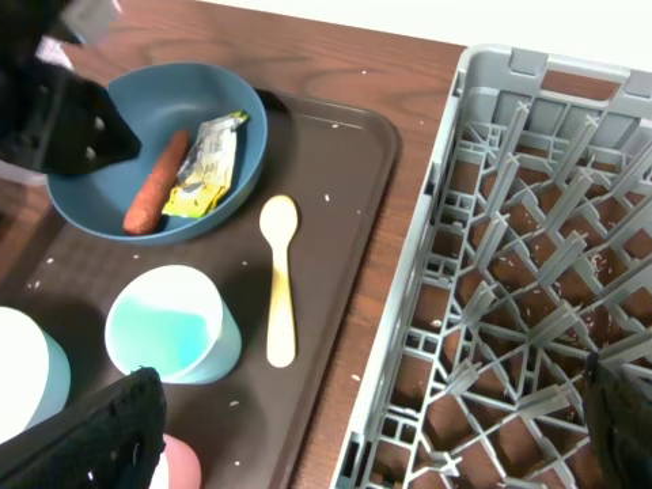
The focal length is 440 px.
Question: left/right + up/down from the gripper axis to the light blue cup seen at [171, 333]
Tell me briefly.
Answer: It's 145 mm to the left and 125 mm down.

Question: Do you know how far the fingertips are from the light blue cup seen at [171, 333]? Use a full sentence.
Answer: The gap between the jaw tips and the light blue cup seen at [171, 333] is about 273 mm.

